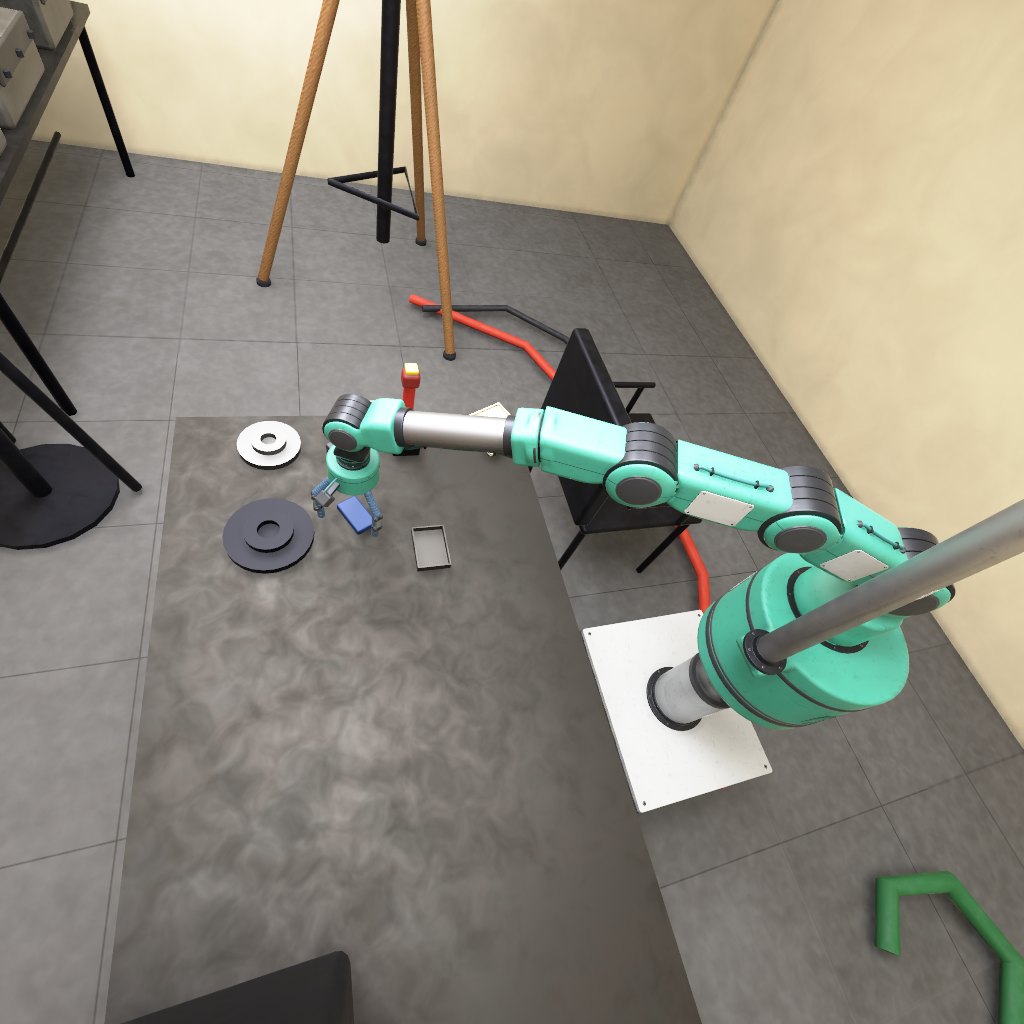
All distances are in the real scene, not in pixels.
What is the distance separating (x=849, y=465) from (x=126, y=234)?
409.4cm

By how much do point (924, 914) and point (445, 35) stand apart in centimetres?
462.2

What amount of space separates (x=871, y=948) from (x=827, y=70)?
4130mm

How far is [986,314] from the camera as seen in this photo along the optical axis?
2.252 m

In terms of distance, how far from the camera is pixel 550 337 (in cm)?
301.6

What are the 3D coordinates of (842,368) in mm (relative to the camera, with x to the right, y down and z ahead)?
(1884, -818, 2896)

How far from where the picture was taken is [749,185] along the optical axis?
341.6 cm

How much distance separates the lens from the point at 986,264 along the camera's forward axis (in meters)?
2.239

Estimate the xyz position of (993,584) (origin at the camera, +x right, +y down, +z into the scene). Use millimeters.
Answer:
(2180, 328, 2299)

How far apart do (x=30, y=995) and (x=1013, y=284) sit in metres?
3.989

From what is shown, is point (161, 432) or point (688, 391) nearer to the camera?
point (161, 432)

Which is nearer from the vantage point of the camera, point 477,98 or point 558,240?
point 477,98

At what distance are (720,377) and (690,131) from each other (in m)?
1.922

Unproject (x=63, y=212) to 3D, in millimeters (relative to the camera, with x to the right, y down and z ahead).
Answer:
(-2292, -1531, 2595)

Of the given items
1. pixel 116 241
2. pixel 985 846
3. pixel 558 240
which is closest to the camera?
pixel 985 846

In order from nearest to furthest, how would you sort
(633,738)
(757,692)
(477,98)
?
(757,692), (633,738), (477,98)

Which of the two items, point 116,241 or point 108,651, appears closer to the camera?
point 108,651

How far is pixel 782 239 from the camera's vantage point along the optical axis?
3206 millimetres

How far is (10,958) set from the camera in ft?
3.963

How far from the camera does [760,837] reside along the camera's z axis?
1.770 m

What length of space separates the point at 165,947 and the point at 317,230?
3.321m

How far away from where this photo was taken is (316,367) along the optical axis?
8.018ft

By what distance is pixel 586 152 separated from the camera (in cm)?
359.5
